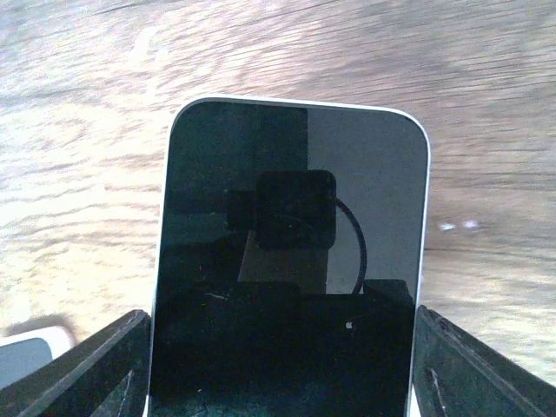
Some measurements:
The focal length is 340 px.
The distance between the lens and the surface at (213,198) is 9.0 centimeters.
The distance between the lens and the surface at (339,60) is 15.0 centimeters.
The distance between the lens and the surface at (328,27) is 15.2 centimeters.
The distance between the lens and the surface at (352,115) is 9.2 centimeters.
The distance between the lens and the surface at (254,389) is 8.7 centimeters.
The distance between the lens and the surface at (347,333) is 8.9 centimeters.
